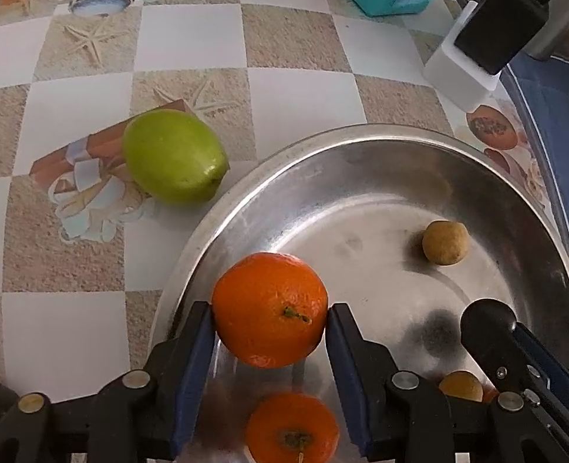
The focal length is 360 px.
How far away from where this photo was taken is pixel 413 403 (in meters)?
0.070

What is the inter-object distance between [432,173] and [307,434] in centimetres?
13.7

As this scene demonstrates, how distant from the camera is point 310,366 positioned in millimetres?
154

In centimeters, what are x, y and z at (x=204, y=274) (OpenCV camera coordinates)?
(-2.9, 1.6, 13.0)

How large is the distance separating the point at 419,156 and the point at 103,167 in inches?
6.17

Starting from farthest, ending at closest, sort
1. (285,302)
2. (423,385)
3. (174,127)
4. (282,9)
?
(282,9)
(174,127)
(285,302)
(423,385)

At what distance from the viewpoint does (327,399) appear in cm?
15.2

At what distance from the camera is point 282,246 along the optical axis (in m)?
0.162

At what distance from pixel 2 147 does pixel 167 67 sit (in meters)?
0.106

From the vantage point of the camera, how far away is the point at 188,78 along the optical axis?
183 millimetres

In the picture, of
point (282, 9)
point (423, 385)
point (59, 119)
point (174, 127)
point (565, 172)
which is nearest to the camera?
point (423, 385)

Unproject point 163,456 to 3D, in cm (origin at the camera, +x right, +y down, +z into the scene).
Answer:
(-2.6, 5.0, 6.5)

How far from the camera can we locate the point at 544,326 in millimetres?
173

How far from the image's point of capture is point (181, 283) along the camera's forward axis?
0.122 m

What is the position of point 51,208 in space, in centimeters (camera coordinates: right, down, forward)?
(-11.2, -1.0, 14.8)

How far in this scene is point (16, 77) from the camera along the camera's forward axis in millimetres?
160

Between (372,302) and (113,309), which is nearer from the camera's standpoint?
(113,309)

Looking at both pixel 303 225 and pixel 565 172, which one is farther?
pixel 565 172

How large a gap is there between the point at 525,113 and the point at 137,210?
300mm

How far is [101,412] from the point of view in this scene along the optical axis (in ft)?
0.208

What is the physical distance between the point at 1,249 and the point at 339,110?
0.642 feet

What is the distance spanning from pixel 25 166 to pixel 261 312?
0.146 meters

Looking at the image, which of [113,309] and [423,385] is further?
[113,309]
